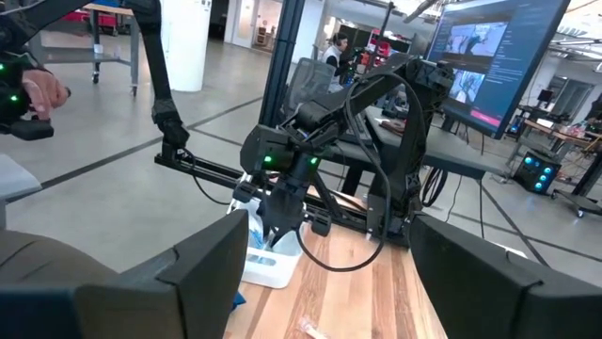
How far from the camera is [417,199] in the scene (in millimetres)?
717

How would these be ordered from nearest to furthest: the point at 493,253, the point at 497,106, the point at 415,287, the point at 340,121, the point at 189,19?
the point at 493,253
the point at 340,121
the point at 415,287
the point at 497,106
the point at 189,19

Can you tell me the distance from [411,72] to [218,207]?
1.875 m

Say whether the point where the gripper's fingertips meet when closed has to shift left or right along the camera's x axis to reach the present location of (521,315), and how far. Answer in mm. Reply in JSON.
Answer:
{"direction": "right", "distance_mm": 32}

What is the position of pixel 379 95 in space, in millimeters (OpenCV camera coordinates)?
(132, -126, 514)

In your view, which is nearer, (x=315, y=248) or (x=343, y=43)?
(x=315, y=248)

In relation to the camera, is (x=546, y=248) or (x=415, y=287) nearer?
(x=415, y=287)

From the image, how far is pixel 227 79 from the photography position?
5.285 metres

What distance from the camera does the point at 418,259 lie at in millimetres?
97

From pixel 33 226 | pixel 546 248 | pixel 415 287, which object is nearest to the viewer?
pixel 415 287

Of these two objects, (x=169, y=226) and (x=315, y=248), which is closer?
(x=315, y=248)

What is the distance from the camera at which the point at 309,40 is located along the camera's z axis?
4838 mm

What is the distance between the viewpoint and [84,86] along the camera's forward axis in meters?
3.705

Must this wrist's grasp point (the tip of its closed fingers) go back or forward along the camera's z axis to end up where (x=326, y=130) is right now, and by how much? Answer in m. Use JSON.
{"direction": "forward", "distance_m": 0.370}

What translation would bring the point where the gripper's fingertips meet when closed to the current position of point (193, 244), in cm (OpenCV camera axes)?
(-3.8, 0.0, -3.3)

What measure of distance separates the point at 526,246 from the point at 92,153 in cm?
390.1

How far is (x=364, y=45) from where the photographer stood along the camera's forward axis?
4.618m

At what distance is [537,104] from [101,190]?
231.53 inches

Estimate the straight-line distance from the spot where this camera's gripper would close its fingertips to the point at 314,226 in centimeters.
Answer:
44.0

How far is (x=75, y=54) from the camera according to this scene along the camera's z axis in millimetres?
3288

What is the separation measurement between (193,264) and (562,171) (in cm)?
587.3

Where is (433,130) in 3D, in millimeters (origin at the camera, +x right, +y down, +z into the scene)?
(643, -194, 1481)

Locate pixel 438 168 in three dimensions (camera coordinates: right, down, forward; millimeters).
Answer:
(513, -9, 1133)

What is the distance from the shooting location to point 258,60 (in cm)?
560.9

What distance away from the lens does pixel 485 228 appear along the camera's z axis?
2.985 meters

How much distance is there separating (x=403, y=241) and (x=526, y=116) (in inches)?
222.17

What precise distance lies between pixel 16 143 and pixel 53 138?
9.12 inches
